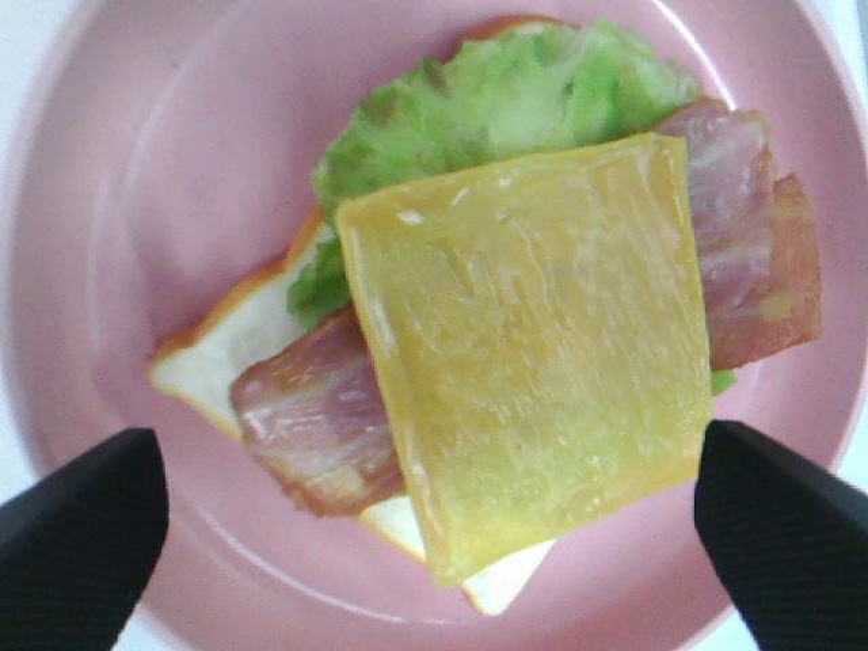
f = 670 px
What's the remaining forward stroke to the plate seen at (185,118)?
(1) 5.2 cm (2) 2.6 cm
1
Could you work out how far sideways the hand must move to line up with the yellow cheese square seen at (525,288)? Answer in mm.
19 mm right
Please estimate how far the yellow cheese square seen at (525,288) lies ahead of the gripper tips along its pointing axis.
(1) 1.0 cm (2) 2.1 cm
2
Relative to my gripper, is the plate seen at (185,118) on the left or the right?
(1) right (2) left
2
